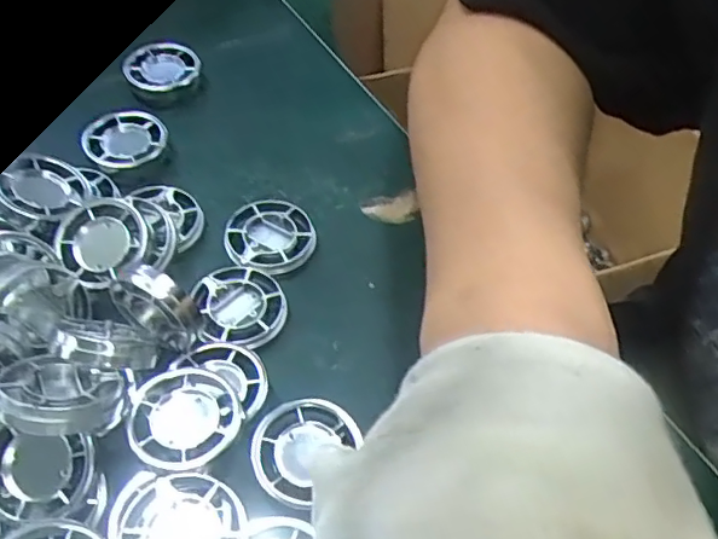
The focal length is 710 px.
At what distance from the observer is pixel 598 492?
133 millimetres

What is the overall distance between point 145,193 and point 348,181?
3.74 inches

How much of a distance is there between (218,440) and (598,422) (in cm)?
13.7

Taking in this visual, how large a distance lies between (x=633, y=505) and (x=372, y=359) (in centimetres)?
15.5

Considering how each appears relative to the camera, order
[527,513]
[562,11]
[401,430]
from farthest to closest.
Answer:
1. [562,11]
2. [401,430]
3. [527,513]

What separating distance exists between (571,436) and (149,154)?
0.262 metres

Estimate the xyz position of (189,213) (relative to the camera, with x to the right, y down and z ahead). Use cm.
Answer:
(-7.6, -2.5, 31.7)

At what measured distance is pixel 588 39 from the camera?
31.6cm

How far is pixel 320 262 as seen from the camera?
315 mm

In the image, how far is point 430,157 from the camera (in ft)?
1.070

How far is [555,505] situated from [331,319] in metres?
0.179

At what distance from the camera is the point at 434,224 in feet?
1.093

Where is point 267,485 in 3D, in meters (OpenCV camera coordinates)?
(-0.031, 0.073, 0.239)

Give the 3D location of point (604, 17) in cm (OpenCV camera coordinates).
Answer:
(10.8, -11.0, 30.9)

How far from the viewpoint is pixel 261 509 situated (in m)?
0.233

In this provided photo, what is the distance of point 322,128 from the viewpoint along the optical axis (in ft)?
1.204

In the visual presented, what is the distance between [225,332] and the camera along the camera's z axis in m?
0.278

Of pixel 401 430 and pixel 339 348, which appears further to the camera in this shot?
pixel 339 348

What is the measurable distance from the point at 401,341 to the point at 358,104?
15.0cm

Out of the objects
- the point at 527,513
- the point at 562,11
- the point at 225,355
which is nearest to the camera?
the point at 527,513

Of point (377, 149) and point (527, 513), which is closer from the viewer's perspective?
point (527, 513)

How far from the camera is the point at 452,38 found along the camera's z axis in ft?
1.042
